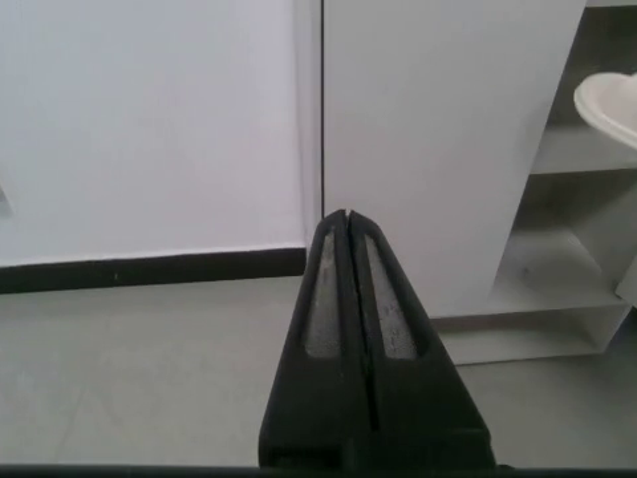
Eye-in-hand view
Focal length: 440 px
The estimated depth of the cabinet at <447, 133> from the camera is 18.6 inches.
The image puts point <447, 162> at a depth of 19.5 inches.
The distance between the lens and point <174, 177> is 29.6 inches.
